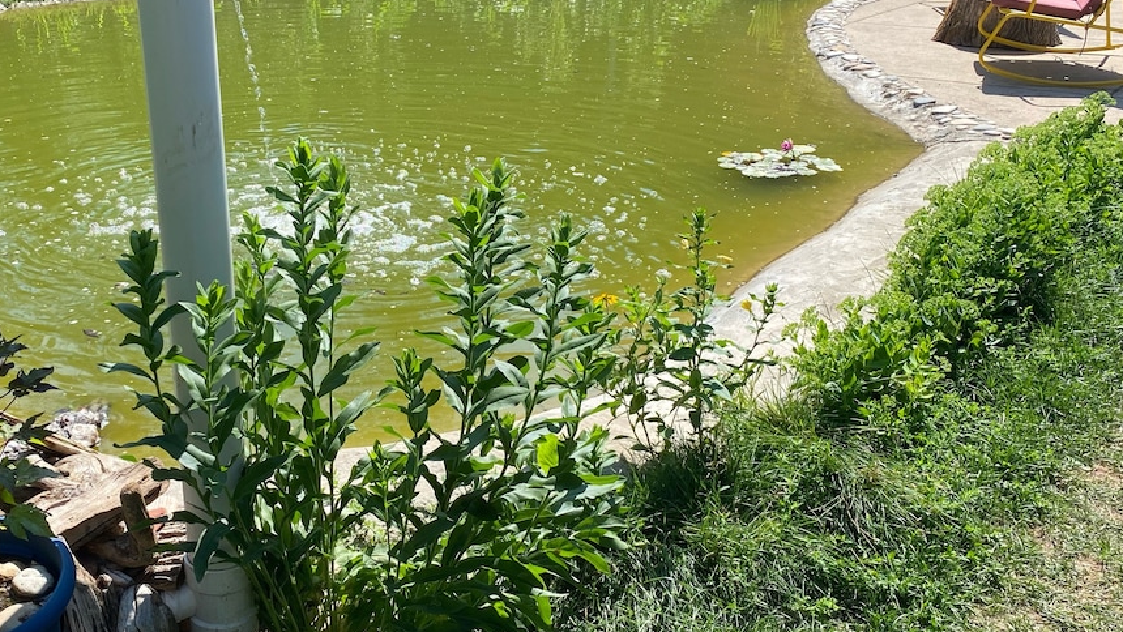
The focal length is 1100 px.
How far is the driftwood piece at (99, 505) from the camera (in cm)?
259.8
